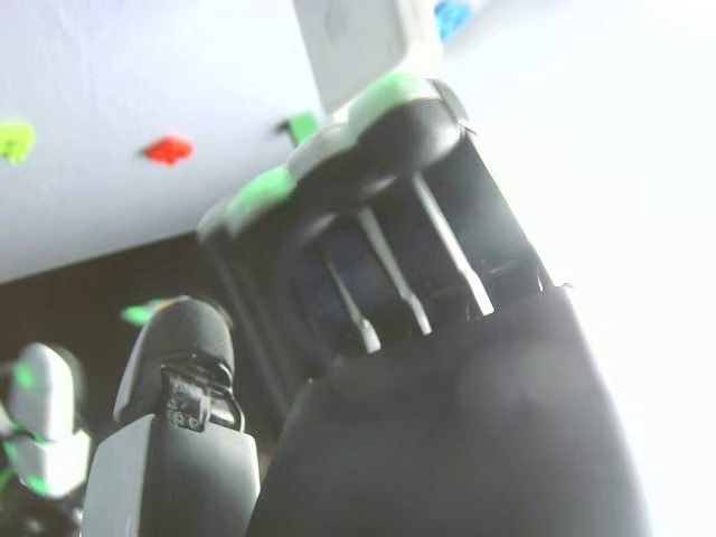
(1) What's the camera-distance offset of the point at (x=25, y=104) beyond the point at (x=24, y=57)? Roughly is fine.
Solution: Approximately 3 cm.
(2) How far back from the lens is the point at (x=552, y=97)? Roughly is fine.
Solution: Approximately 46 cm.
(3) What's the camera's distance to the point at (x=165, y=203)? Roughly is fine.
Solution: Approximately 50 cm.
